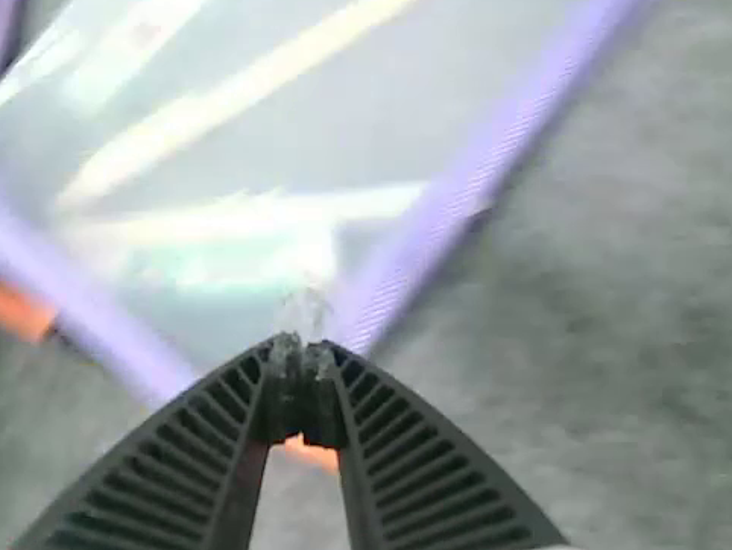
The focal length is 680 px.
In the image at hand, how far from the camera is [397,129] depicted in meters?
0.22

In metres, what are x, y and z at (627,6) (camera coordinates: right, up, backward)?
(0.086, 0.088, -0.223)

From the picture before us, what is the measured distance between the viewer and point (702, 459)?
0.626ft

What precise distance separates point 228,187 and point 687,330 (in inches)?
5.76

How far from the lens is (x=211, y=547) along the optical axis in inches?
3.33

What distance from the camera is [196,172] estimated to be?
0.742ft

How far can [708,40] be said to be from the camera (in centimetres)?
21.7

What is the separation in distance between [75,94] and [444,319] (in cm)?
15.0

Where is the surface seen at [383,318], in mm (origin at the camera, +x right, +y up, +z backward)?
(5, -13, -209)

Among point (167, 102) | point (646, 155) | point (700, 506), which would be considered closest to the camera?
point (700, 506)

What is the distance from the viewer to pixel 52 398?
0.703 ft

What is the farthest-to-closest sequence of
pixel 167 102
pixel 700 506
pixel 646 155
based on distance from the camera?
pixel 167 102
pixel 646 155
pixel 700 506

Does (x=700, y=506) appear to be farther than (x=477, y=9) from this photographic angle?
No

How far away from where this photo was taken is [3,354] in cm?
21.9

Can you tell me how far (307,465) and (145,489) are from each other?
117 mm

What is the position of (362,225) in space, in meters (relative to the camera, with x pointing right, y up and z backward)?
(-0.001, 0.016, -0.216)

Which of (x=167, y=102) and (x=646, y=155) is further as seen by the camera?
(x=167, y=102)

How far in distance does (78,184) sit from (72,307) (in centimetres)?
4.2

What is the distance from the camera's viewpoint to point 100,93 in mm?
237

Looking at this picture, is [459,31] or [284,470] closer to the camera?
[284,470]

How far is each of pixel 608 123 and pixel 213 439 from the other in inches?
6.50

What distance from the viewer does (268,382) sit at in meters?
0.12

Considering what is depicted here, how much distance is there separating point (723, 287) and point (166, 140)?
0.592 ft
